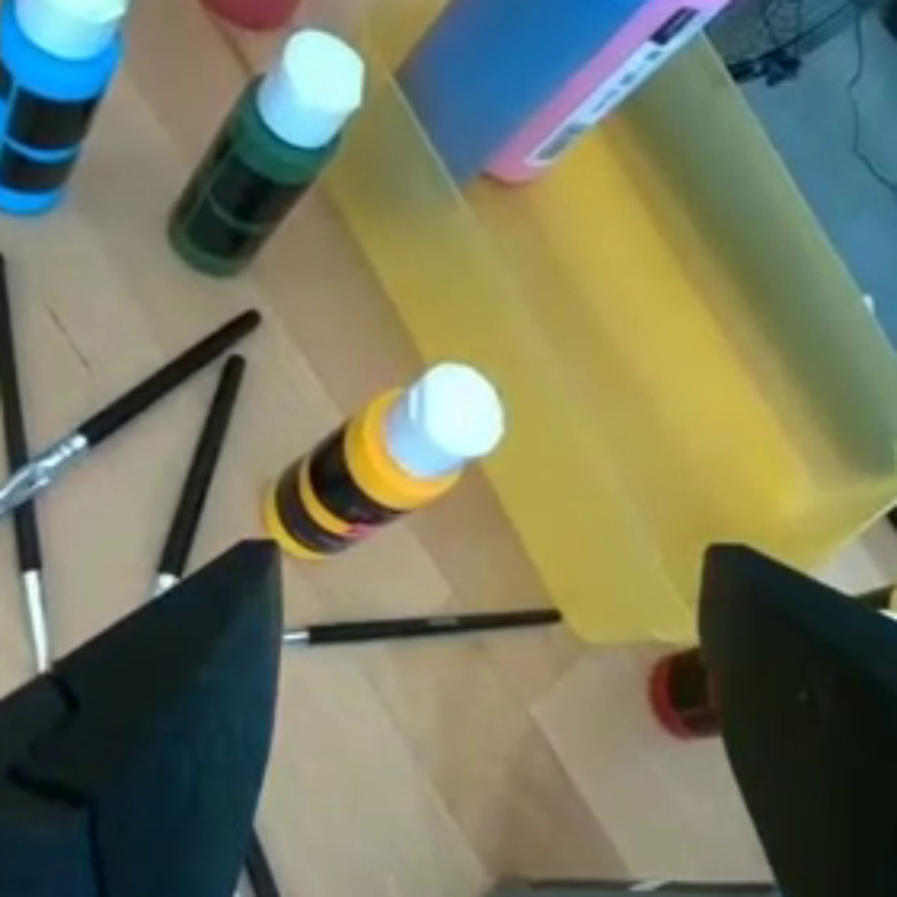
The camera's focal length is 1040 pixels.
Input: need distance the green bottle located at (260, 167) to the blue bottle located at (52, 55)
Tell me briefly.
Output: Just about 0.067 metres.
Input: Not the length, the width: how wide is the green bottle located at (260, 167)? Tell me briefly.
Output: Something like 0.031 metres.
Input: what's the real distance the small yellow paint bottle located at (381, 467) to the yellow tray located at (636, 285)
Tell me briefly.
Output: About 0.235 metres.
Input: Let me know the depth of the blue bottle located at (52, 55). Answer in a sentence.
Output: It's about 0.280 metres away.
